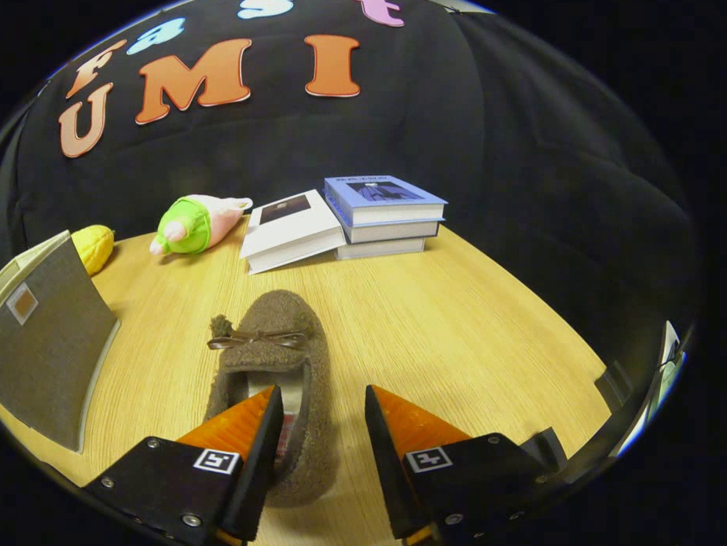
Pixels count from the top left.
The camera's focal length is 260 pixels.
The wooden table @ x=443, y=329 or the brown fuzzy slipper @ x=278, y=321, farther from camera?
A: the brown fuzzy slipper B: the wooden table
B

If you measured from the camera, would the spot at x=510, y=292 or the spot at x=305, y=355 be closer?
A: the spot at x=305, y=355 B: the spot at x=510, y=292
A

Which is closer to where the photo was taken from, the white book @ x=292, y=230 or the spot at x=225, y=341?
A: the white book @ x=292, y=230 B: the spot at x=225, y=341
B

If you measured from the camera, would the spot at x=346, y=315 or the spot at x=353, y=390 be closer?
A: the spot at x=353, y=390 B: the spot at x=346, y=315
A

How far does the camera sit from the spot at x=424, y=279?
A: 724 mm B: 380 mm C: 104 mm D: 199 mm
B

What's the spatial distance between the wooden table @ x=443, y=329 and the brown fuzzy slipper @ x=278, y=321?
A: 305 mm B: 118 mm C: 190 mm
C

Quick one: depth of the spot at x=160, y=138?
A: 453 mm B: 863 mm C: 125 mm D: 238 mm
A

